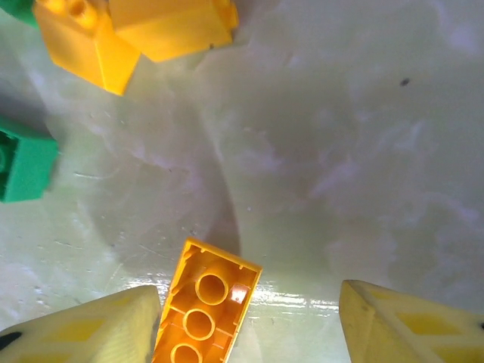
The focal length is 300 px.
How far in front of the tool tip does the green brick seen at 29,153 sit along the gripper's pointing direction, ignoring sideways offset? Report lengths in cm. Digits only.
5.5

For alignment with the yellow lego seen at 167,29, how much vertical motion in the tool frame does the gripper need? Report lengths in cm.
up by 7.8

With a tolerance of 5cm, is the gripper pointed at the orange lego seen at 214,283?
yes

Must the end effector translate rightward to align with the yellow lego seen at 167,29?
no

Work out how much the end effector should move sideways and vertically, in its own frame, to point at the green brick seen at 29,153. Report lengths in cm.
left by 9.9, up by 2.9

